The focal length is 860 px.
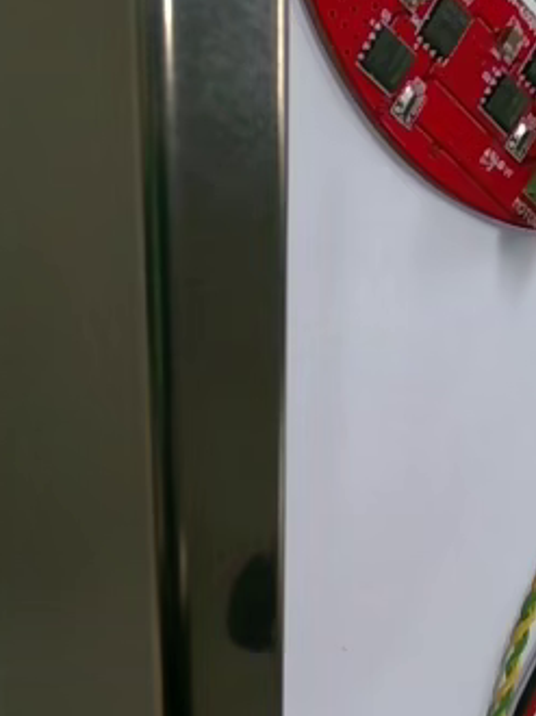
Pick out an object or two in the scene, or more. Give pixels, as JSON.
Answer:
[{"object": "metal tray", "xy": [218, 291]}]

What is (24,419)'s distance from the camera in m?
0.106

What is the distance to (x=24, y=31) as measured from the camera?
0.100 metres

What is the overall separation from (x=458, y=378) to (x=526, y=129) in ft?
0.129

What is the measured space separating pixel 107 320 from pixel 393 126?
49 mm

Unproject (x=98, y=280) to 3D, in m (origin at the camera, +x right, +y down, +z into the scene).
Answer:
(-0.021, -0.010, 0.109)

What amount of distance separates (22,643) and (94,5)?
0.265 ft

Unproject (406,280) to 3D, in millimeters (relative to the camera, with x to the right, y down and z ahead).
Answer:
(21, -11, 133)

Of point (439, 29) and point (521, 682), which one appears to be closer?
point (439, 29)

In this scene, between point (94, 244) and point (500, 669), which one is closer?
point (94, 244)

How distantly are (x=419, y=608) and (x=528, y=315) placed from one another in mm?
53

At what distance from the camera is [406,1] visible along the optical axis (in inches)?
4.82

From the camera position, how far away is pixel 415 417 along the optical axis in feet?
0.455

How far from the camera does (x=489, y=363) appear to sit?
0.475ft

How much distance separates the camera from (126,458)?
114 millimetres

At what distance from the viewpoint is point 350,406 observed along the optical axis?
13.1 centimetres

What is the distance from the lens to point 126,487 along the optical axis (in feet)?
0.377

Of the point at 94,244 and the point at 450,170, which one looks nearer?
the point at 94,244
